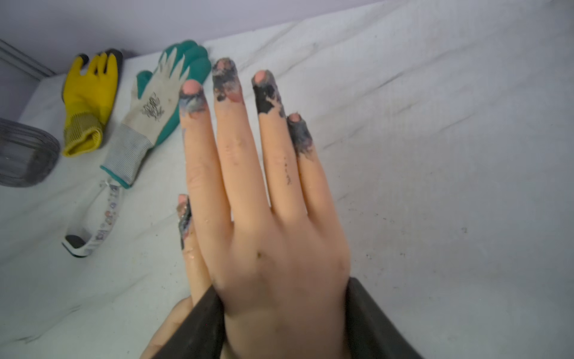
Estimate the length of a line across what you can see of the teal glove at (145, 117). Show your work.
True size ~ 22.2 cm
Opposite edges: (111, 175), (192, 41)
Apparent size = sqrt((192 - 111)**2 + (175 - 41)**2) = 157 px
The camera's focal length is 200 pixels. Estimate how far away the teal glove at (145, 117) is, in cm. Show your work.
Depth = focal length * true size / apparent size = 200 * 22.2 / 157 = 28.3 cm
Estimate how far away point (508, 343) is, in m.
0.13
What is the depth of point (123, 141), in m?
0.30
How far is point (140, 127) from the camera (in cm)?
29.6
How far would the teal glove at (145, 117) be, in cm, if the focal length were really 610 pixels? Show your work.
Depth = focal length * true size / apparent size = 610 * 22.2 / 157 = 86.3 cm
